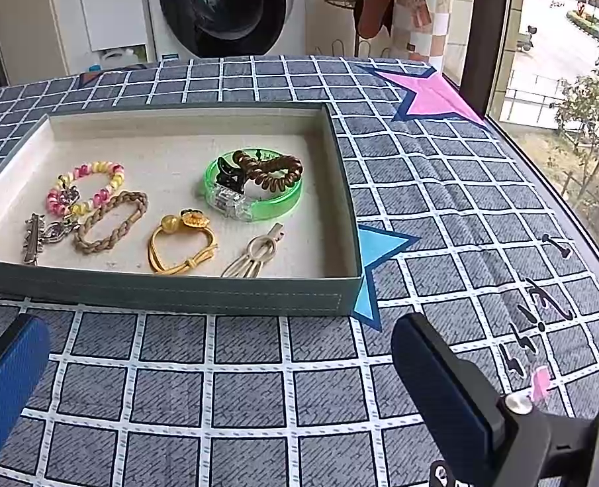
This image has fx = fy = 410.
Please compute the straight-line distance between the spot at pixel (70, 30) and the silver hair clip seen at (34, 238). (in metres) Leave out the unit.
1.220
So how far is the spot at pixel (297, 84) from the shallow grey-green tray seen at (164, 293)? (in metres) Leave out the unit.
0.343
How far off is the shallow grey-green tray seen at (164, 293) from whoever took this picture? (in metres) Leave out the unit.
0.222
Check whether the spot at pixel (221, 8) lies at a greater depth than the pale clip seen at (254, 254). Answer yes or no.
yes
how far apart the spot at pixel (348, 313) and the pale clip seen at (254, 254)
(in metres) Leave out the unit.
0.073
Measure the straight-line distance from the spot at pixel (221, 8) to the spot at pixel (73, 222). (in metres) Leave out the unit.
1.209
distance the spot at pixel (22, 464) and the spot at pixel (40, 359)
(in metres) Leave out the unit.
0.135
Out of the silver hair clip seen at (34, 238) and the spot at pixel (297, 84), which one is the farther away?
spot at pixel (297, 84)
